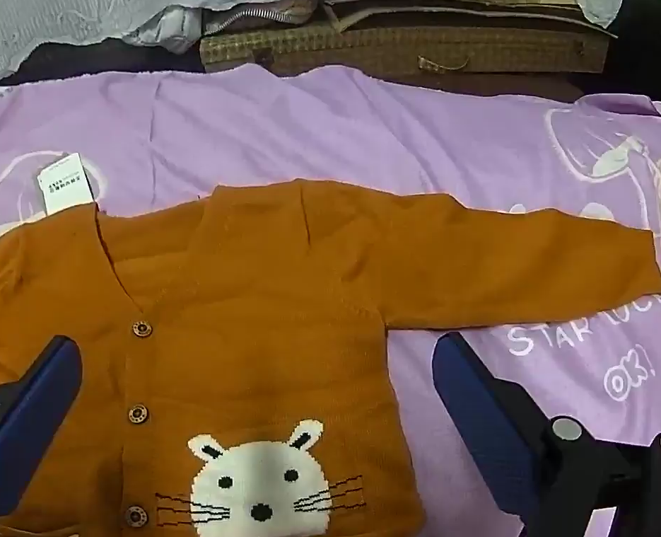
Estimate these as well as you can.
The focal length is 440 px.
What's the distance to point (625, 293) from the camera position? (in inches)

11.9

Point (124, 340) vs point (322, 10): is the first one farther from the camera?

No

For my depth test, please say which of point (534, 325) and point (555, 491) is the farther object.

point (534, 325)

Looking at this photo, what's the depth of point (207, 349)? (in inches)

10.6

